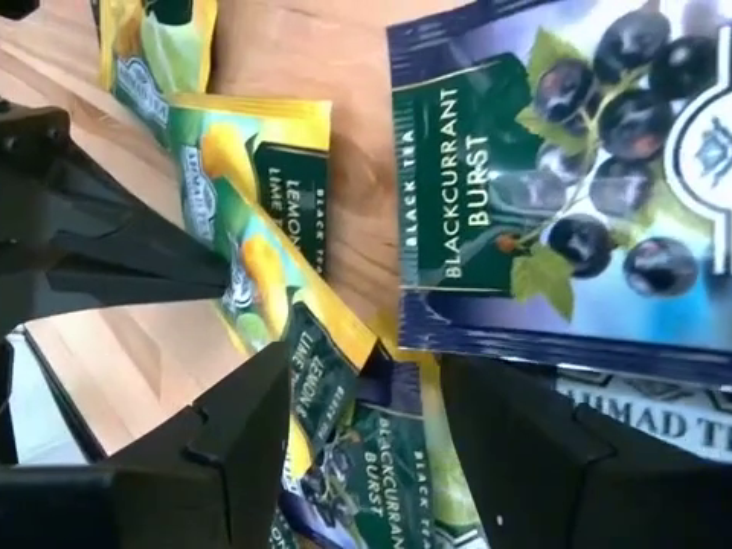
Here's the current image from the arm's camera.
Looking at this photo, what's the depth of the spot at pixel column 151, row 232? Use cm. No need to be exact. 15 centimetres
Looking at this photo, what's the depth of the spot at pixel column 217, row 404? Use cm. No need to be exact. 7 centimetres
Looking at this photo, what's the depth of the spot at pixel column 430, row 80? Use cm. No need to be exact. 9 centimetres
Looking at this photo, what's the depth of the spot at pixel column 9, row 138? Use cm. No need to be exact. 12 centimetres
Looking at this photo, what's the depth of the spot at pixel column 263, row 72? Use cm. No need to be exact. 14 centimetres
